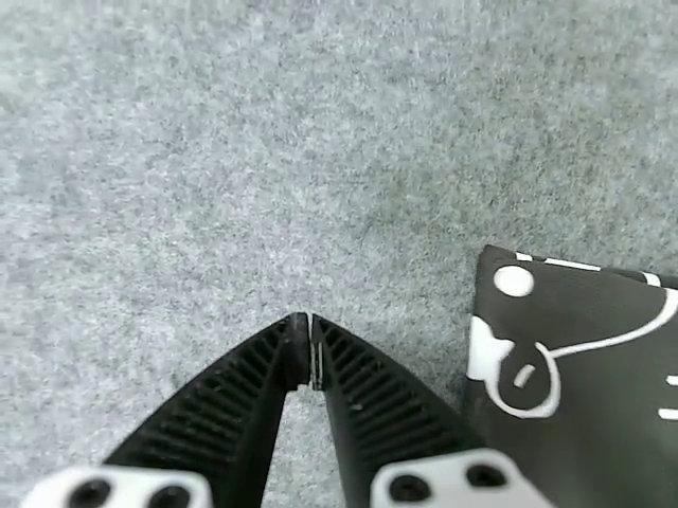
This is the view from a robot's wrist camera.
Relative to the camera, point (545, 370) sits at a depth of 6 inches.
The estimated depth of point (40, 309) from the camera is 6 inches.
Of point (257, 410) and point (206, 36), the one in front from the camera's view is point (257, 410).
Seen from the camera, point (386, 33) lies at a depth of 6 inches.
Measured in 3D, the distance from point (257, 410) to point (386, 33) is 5 inches.
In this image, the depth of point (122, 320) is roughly 6 inches.
